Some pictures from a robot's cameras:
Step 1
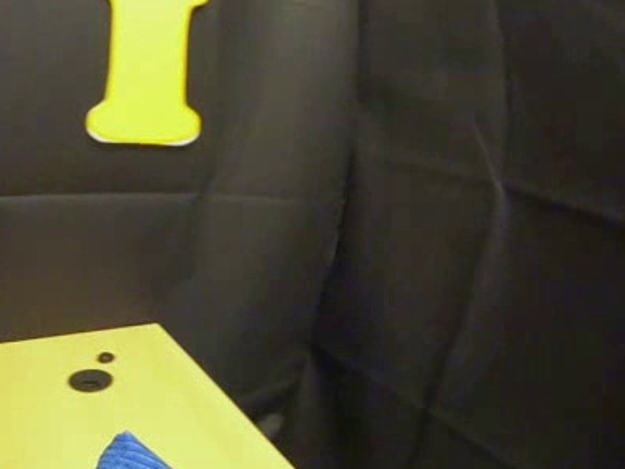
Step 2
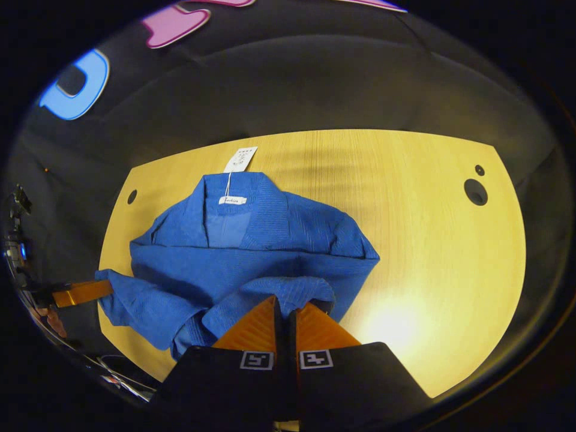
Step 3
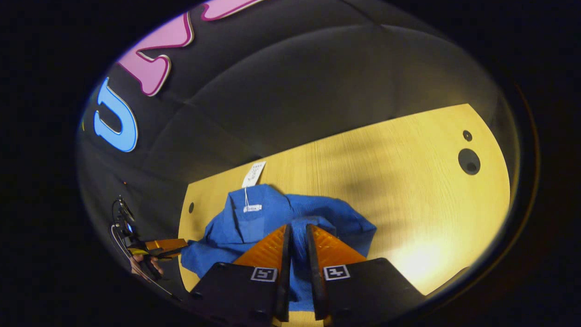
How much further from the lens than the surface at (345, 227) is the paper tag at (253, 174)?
~190mm
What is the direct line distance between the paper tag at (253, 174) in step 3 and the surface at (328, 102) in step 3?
~277mm
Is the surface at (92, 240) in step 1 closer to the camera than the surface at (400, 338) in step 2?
no
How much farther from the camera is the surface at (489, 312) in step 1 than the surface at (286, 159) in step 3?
339mm
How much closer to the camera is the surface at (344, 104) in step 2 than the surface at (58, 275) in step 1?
357mm
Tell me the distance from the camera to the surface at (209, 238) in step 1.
~773mm
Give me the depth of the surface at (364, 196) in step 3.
~223mm
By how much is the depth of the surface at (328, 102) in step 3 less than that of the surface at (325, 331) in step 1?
657mm
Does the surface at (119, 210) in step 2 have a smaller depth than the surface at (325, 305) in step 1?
yes
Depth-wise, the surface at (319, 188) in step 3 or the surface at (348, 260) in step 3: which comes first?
the surface at (348, 260) in step 3
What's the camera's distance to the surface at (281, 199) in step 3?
~290mm
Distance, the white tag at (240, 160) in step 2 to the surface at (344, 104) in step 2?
~239mm
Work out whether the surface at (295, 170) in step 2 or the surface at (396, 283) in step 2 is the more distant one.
the surface at (295, 170) in step 2
